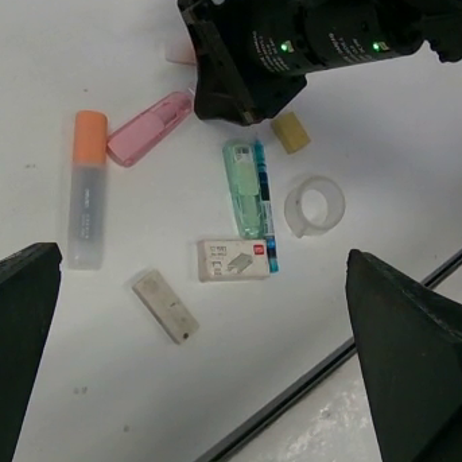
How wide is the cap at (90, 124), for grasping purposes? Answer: Approx. 2.4cm
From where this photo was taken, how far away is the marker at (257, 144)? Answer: Approx. 45.8cm
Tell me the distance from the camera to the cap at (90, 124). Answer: Approx. 38.9cm
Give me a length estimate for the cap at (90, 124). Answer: Approx. 4.2cm
